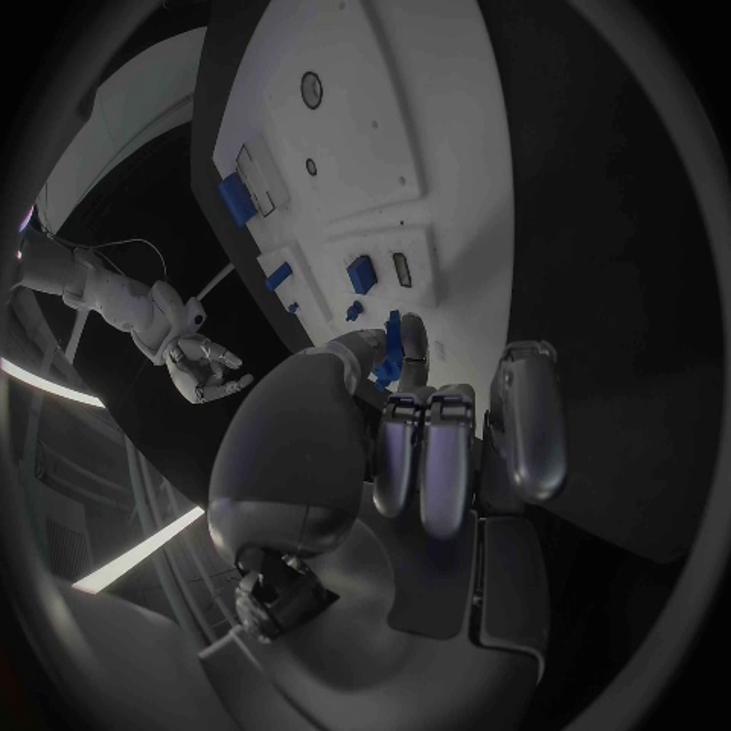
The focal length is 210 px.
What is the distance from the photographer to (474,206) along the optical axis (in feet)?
0.29

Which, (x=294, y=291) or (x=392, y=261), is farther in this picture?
(x=294, y=291)

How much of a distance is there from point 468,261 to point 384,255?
6.2 cm

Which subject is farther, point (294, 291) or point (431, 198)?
point (294, 291)

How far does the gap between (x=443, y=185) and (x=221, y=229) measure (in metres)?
0.59

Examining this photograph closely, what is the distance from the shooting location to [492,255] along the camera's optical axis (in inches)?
3.92

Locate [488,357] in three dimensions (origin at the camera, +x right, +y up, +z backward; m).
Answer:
(0.092, 0.007, -0.146)

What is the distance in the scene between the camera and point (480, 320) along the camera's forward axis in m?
0.13

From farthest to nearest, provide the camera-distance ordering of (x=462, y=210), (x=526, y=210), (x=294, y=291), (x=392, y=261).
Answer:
(x=294, y=291) > (x=392, y=261) > (x=462, y=210) > (x=526, y=210)

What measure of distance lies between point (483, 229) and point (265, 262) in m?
0.32

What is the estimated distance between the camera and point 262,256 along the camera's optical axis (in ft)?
0.97

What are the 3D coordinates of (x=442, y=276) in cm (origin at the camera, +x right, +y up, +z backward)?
(5.0, 5.1, -13.3)

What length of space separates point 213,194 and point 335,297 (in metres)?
0.40

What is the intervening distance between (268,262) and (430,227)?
0.28 meters

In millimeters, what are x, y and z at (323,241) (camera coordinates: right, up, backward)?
(-48, 106, -196)

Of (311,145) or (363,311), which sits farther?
(363,311)

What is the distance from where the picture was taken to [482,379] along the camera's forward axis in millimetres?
163

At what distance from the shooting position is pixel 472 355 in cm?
15.6

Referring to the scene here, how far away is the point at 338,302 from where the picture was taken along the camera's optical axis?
0.833ft

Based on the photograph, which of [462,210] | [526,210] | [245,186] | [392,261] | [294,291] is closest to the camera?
[526,210]

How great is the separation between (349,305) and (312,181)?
123 millimetres

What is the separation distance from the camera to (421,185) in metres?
0.10

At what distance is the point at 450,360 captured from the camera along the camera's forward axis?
0.585ft
